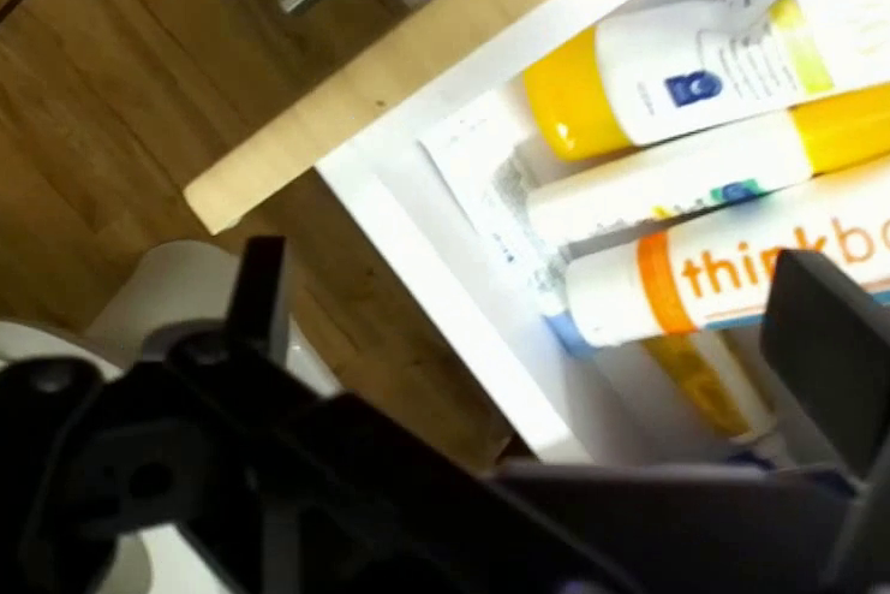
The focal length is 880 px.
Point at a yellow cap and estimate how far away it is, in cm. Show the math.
Position in the image: (856, 126)
Opposite edges: (846, 94), (863, 162)
Size in pixels = √((863 − 846)² + (162 − 94)²) = 70 px
Actual size ≈ 2.3 cm
Depth = focal length × actual size ÷ size in pixels = 880 × 2.3 ÷ 70 = 28.9 cm
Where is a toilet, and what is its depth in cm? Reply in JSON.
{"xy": [178, 289], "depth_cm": 123.7}
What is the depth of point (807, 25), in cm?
25.1
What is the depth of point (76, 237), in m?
1.387
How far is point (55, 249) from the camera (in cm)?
141.1
